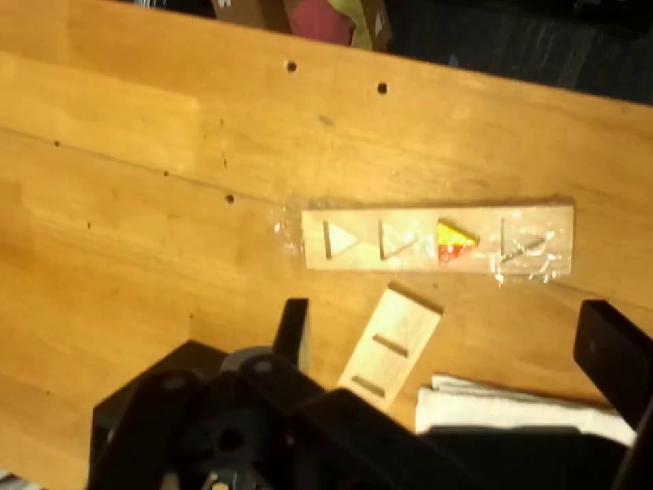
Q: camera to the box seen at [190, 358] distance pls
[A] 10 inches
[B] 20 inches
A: B
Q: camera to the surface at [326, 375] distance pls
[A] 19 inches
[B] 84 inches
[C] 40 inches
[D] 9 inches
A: A
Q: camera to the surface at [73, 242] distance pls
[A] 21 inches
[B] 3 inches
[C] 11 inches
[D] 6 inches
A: A
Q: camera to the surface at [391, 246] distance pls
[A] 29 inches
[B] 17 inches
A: B
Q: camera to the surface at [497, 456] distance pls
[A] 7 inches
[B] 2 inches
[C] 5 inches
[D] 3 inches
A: D
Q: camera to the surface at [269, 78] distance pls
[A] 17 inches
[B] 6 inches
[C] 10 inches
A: A
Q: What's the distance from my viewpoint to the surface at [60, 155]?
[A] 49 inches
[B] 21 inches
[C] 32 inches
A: B
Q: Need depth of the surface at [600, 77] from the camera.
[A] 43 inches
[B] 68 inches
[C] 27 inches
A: A
